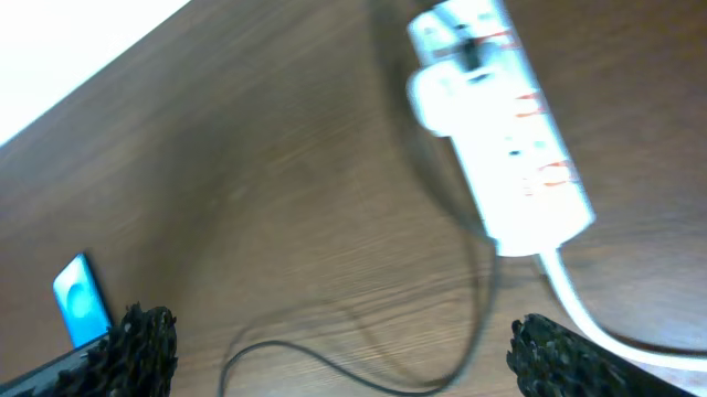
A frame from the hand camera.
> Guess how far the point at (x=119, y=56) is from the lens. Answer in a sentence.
The point at (x=119, y=56) has a depth from the camera of 0.480 meters.
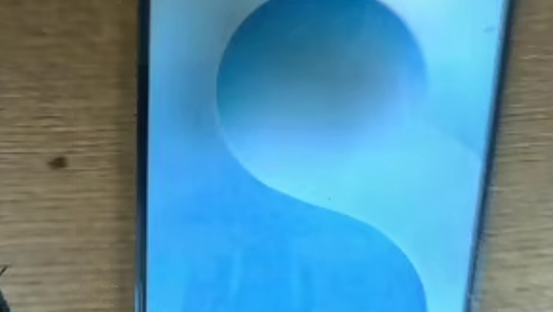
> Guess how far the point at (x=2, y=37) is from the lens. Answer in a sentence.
The point at (x=2, y=37) has a depth from the camera of 0.133 meters.
